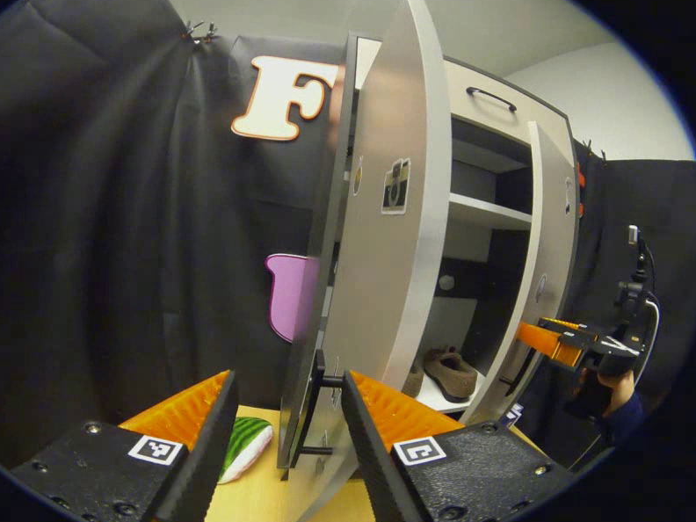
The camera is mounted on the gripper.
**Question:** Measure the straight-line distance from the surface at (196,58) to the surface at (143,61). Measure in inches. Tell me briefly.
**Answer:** 9.5 inches

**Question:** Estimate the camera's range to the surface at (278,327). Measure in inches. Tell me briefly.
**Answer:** About 26.6 inches.

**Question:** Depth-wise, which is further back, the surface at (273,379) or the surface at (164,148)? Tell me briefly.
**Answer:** The surface at (273,379), by depth.

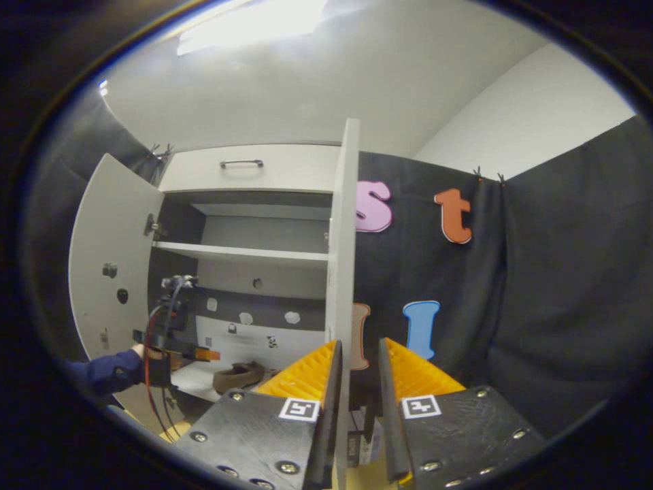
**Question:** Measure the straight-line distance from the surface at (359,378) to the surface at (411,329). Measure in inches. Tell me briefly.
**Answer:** 11.1 inches

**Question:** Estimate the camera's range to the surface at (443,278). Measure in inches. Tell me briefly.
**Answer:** About 28.1 inches.

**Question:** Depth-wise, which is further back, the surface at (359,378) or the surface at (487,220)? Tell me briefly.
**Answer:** The surface at (487,220), by depth.

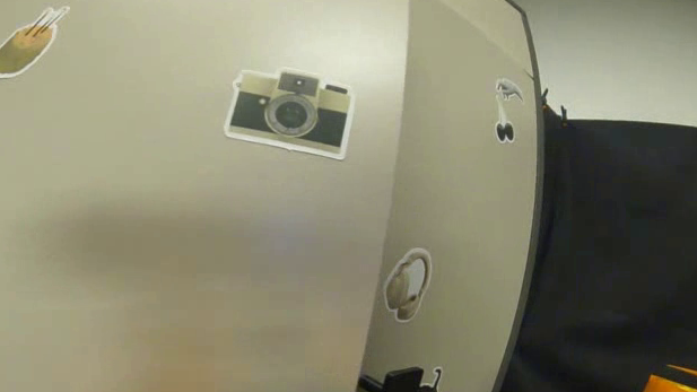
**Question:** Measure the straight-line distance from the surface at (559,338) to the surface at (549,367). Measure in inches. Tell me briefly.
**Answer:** 4.6 inches

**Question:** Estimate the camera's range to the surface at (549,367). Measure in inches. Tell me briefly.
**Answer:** About 29.8 inches.

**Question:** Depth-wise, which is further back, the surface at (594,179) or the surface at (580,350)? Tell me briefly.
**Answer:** The surface at (594,179), by depth.

